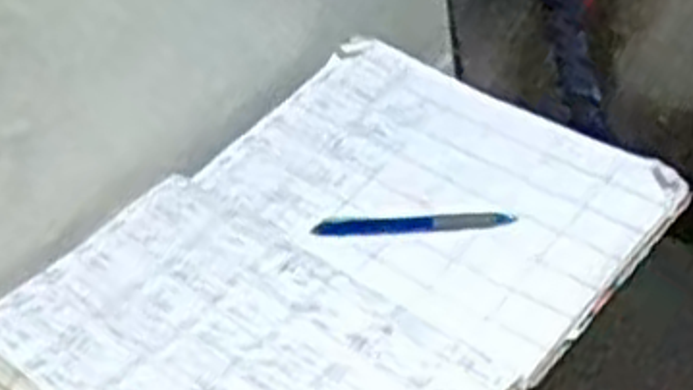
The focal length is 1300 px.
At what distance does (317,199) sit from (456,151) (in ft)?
0.36

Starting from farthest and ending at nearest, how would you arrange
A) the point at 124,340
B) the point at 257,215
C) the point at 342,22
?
the point at 342,22, the point at 257,215, the point at 124,340

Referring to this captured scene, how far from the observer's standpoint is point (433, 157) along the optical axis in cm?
95.6

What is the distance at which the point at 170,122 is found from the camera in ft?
3.12

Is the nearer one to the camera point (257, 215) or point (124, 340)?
point (124, 340)

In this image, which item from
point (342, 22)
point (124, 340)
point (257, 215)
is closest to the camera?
point (124, 340)

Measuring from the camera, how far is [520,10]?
48.03 inches

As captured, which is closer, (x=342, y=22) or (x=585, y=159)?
(x=585, y=159)

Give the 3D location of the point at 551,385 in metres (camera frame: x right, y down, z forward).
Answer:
(0.129, 0.120, 0.810)

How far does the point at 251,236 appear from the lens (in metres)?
0.90

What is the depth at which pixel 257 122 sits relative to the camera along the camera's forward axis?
1008 mm

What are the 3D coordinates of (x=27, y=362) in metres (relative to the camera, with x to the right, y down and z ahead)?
(-0.201, 0.106, 0.832)

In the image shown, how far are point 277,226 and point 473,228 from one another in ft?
0.45

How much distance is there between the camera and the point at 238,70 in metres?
0.98

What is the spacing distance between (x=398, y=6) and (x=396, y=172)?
23.9cm

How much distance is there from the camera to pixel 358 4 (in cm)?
106.1

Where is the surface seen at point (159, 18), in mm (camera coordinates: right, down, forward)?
(-128, -121, 914)

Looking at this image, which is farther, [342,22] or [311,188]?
[342,22]

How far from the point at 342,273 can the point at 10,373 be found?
222 mm

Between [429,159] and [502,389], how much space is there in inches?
8.59

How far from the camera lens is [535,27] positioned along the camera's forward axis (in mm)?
1235

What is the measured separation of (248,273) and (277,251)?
0.094 ft

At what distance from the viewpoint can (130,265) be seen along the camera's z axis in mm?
896
